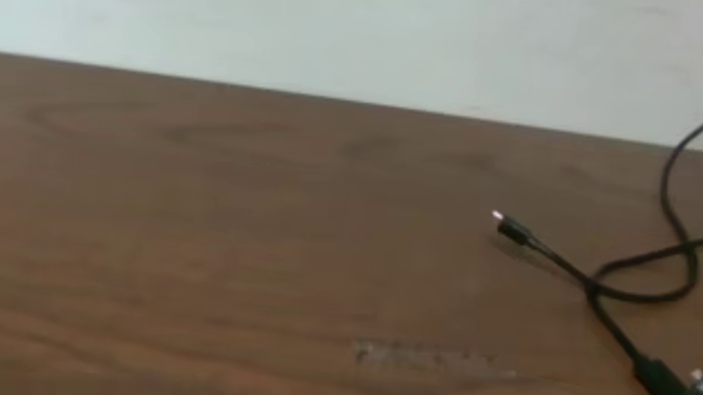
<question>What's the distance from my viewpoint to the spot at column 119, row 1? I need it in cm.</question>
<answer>The camera is 58.7 cm from the spot at column 119, row 1.</answer>
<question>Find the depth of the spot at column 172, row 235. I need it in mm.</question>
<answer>About 420 mm.</answer>
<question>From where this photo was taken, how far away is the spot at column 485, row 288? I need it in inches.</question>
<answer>Depth: 16.4 in.</answer>
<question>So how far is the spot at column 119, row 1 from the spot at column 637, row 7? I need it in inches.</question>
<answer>It's about 16.2 in.</answer>
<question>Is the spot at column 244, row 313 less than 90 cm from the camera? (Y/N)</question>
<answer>Y</answer>
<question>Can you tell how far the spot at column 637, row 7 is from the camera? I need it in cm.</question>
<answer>Maybe 57.5 cm.</answer>
